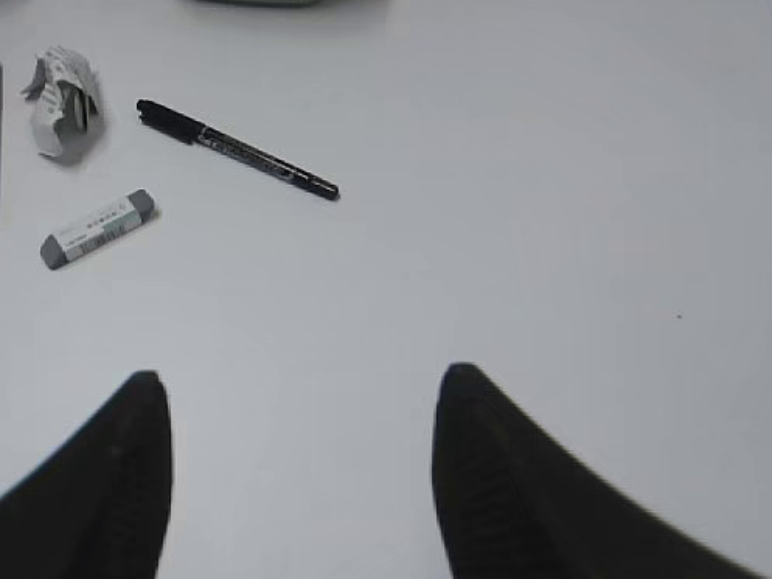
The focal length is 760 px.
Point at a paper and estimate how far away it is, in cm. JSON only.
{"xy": [64, 86], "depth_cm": 43.2}
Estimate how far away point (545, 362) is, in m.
0.370
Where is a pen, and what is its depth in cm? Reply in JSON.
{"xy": [174, 124], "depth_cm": 45.5}
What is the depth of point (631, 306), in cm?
38.7
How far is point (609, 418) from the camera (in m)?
0.353
